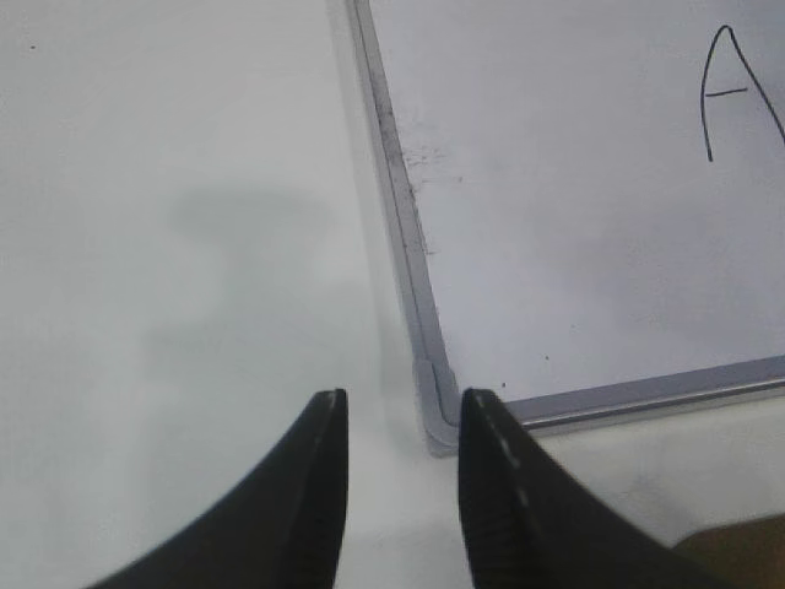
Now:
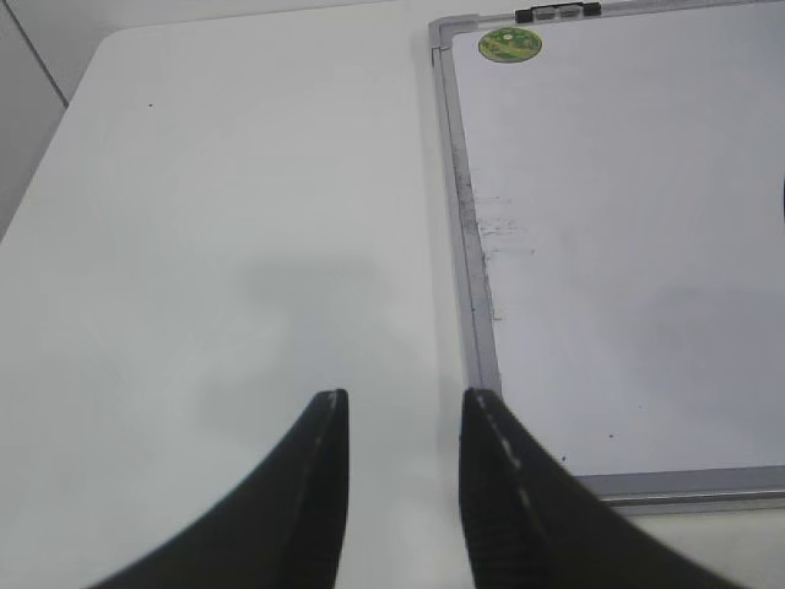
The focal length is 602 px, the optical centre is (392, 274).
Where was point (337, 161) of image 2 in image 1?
[248, 95]
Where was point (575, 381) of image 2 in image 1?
[511, 308]
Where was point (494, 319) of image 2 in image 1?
[427, 253]
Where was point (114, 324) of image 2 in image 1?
[21, 297]
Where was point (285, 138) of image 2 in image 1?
[186, 73]
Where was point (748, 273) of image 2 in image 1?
[670, 183]
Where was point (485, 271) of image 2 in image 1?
[414, 204]
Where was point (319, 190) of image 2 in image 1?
[231, 130]
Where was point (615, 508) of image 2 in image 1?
[554, 427]
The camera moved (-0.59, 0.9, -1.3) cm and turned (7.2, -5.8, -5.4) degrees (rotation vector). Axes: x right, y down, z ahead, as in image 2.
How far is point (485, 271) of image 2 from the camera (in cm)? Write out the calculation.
In image 1: (414, 204)
Lens distortion: small
Without the rotation = (414, 204) rotated by (-7.2, 5.8, 5.4) degrees = (478, 285)
Parallax in y = 285 - 271 = 14 px
Pixels from centre = 285 - 274 = 11 px
Depth = (focal length * move down - pixels from centre * move ahead) / parallax = (602 * 0.9 - 11 * (-1.3)) / 14 = (541.8 - (-14.3)) / 14 = 556.1 / 14 = 39.7 cm
